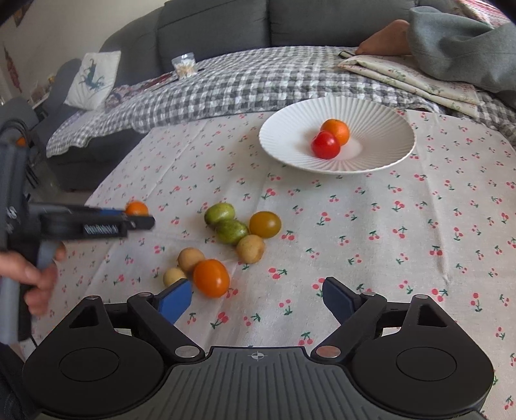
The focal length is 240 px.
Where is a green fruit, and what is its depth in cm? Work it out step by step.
Position in the image: (230, 231)
Edges: (216, 234), (248, 230)
Apparent size = √((248 − 216)² + (234 − 230)²) = 32 px
Actual size ≈ 3.4 cm
Distance = focal length × actual size ÷ apparent size = 240 × 3.4 ÷ 32 = 25.5 cm
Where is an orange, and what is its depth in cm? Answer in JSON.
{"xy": [339, 129], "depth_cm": 29.6}
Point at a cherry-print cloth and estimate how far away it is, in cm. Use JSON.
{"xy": [429, 225], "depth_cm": 20.8}
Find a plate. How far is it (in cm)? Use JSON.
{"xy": [382, 139], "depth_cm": 28.8}
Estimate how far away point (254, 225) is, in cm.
24.3
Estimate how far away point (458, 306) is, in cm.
14.6
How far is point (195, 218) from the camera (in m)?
0.299
